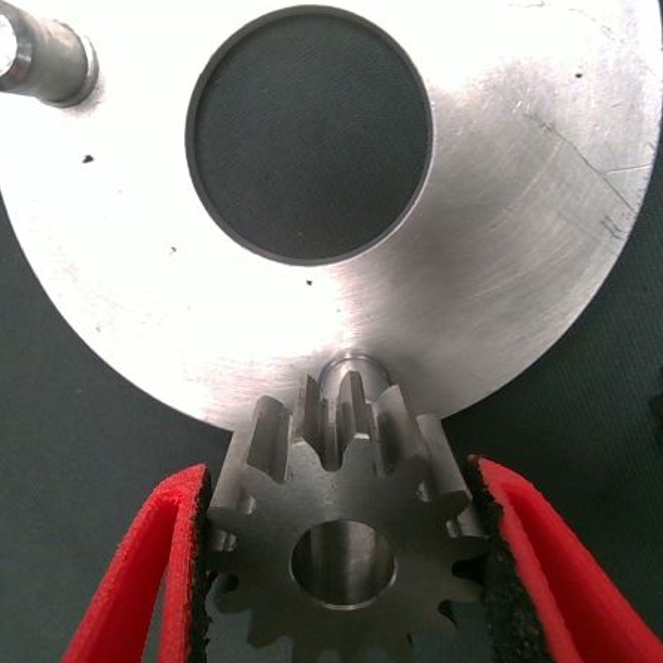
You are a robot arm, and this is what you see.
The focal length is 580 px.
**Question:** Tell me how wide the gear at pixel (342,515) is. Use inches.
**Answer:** It measures about 1.5 inches.

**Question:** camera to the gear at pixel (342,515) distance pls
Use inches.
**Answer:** The gear at pixel (342,515) sits about 3.2 inches away.

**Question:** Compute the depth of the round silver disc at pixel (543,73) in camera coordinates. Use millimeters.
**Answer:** It's about 109 millimeters away.

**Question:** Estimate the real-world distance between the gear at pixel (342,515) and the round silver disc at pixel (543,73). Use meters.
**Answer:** Around 0.091 meters.

